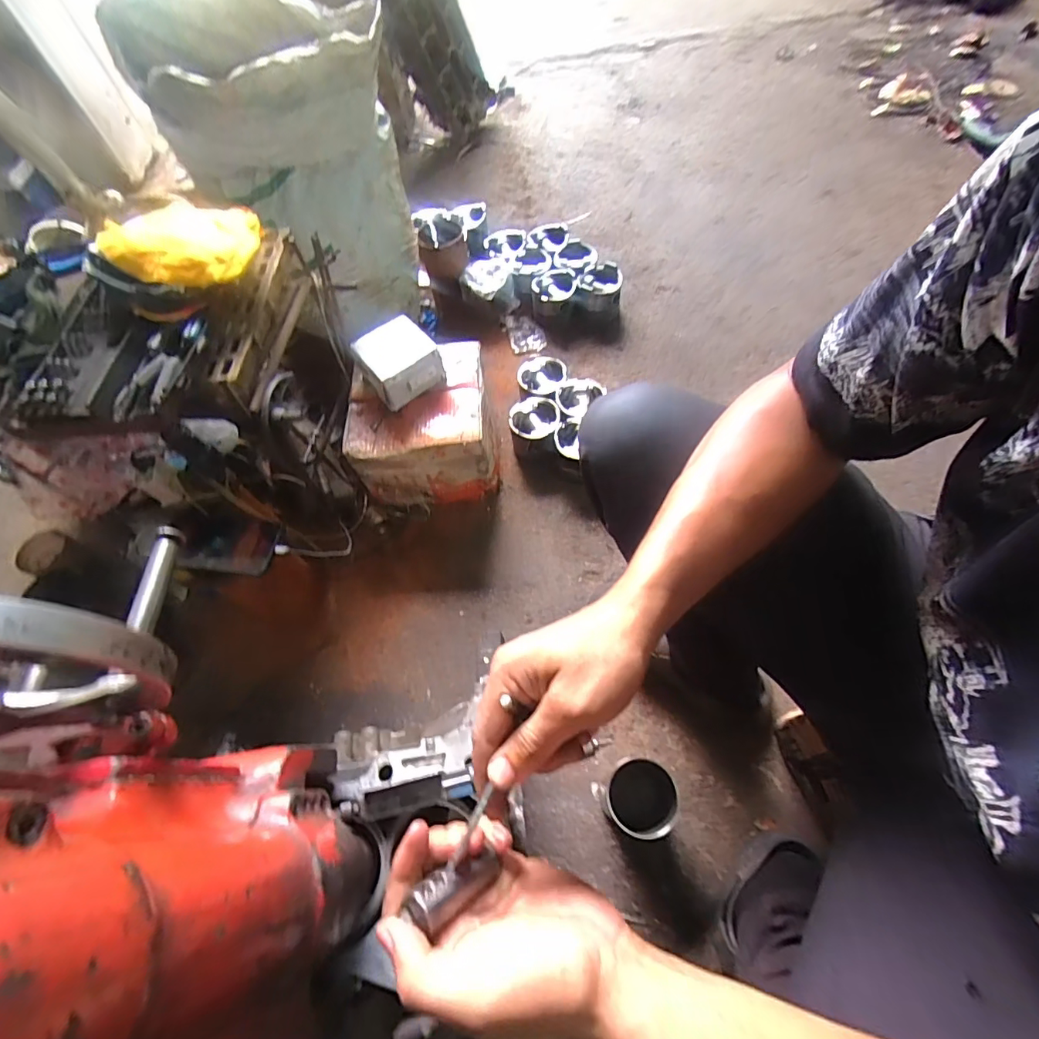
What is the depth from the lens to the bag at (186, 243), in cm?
62.4
